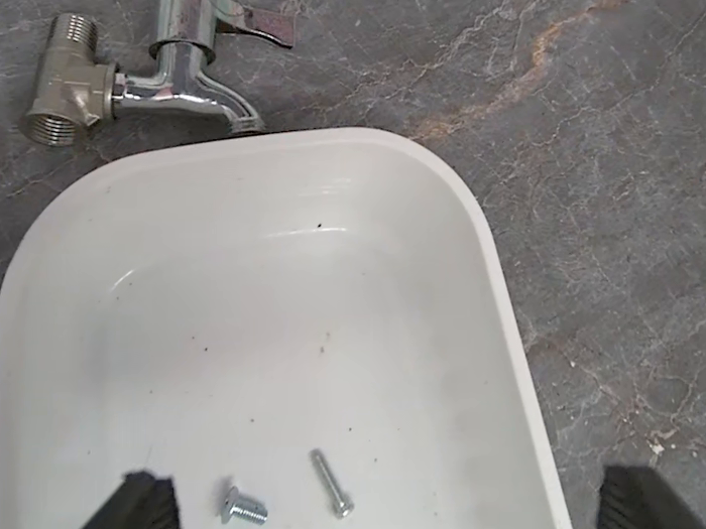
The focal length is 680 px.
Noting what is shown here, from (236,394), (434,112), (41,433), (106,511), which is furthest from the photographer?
(434,112)

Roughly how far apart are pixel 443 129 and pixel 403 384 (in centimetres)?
11.5

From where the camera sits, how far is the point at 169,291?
28.2 cm

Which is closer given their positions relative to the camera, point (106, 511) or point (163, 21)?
point (106, 511)

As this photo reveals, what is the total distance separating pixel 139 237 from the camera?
10.39 inches

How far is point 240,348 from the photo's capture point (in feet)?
0.928

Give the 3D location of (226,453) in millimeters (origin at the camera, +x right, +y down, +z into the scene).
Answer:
(-47, 64, 274)

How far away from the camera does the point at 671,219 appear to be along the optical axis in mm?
336

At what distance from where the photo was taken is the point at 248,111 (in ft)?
0.959

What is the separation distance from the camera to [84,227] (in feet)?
0.770

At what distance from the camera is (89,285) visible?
264 millimetres

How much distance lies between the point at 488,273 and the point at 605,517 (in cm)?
13.9

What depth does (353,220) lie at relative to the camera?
11.50 inches

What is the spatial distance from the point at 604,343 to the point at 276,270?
151mm

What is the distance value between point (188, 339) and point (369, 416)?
0.078m

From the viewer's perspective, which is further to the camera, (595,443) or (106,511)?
(595,443)

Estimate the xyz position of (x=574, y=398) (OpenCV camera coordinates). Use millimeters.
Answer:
(97, 52, 304)

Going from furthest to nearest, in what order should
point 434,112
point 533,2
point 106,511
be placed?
1. point 533,2
2. point 434,112
3. point 106,511

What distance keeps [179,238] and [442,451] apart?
13.1 cm

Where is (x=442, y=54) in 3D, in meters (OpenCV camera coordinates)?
(0.047, -0.102, 0.337)

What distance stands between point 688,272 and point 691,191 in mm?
42

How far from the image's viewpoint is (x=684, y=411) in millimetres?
312

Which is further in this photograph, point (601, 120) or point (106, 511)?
point (601, 120)
